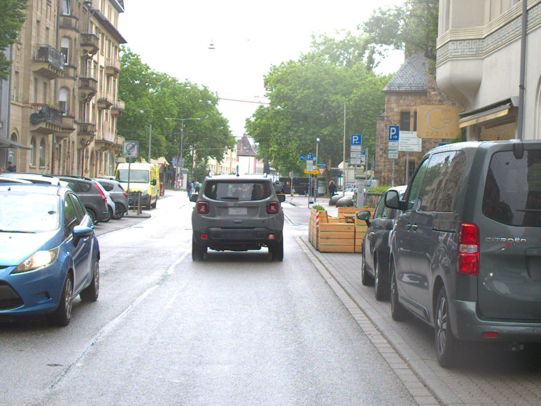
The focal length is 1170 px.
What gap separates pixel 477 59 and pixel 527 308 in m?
21.0

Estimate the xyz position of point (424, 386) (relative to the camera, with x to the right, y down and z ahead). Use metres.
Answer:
(1.17, 1.38, 8.92)

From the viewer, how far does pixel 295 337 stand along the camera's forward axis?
11.5 metres

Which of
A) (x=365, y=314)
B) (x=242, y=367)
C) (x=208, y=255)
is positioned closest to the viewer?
(x=242, y=367)

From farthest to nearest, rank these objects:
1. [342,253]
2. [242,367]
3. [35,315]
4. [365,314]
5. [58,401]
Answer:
1. [342,253]
2. [365,314]
3. [35,315]
4. [242,367]
5. [58,401]

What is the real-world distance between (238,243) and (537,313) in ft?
43.2

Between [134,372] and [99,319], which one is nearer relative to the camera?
[134,372]

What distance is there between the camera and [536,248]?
8.95 m

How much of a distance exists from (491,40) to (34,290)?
19.8 m

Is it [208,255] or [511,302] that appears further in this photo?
[208,255]

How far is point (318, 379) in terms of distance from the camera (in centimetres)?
907

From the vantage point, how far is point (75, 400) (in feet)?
26.6

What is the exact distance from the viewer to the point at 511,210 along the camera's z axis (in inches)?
354

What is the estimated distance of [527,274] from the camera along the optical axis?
29.5 ft

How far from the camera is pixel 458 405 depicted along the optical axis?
854 centimetres

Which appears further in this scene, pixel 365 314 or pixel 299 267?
pixel 299 267

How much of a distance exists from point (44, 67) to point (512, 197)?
217 ft

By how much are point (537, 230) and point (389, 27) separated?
123ft

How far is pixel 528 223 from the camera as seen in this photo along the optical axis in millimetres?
9004

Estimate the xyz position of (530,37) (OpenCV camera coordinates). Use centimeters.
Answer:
(552, -349, 2494)

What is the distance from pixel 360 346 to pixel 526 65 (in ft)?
51.3

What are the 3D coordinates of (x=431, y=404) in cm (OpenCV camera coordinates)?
(115, 143, 840)

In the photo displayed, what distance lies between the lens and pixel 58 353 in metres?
10.3
